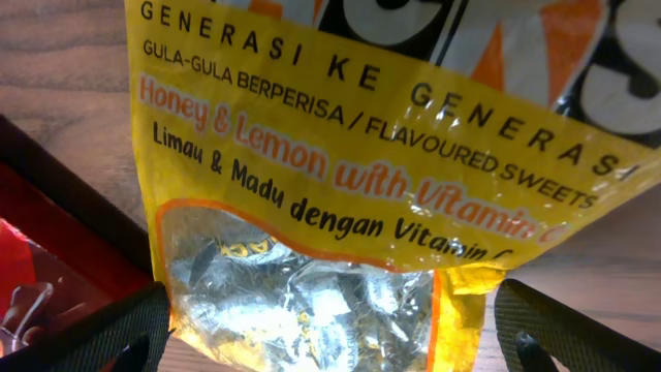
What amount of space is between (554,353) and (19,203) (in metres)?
0.161

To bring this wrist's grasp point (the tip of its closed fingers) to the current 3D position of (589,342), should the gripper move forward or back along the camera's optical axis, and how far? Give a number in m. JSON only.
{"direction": "back", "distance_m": 0.034}

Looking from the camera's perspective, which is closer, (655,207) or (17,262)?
(655,207)

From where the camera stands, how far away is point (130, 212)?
0.407 feet

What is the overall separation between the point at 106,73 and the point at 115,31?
1.3 centimetres

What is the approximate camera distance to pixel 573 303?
0.101 metres

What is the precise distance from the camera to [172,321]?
99mm

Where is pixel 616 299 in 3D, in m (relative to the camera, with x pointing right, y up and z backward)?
(0.084, -0.033, -0.097)

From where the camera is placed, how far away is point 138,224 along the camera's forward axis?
126 millimetres

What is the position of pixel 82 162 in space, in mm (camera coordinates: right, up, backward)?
(-86, 8, -117)

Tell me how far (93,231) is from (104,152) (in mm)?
40

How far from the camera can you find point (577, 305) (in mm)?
101

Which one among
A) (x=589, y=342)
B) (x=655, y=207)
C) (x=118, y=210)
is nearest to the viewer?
(x=589, y=342)

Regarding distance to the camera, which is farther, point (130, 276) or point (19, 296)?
point (130, 276)

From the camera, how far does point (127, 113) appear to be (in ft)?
0.334

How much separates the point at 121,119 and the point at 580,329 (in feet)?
0.427

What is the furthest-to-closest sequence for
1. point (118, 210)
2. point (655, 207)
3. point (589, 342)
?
point (118, 210) → point (655, 207) → point (589, 342)

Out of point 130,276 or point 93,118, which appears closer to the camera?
point 93,118

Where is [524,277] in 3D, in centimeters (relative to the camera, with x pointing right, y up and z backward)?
(5.9, -2.8, -10.0)

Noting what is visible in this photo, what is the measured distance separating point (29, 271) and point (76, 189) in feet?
0.103

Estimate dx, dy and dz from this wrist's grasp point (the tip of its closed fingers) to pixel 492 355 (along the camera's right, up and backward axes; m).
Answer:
(0.060, -0.027, -0.025)

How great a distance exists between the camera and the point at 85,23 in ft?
0.297

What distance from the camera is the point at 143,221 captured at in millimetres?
125

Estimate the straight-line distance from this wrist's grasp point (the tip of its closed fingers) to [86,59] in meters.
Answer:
0.099

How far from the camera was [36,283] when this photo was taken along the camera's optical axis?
10.8 centimetres

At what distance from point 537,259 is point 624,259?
0.021 meters

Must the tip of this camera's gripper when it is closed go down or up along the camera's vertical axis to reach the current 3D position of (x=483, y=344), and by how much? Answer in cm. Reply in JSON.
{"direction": "down", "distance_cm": 2.2}
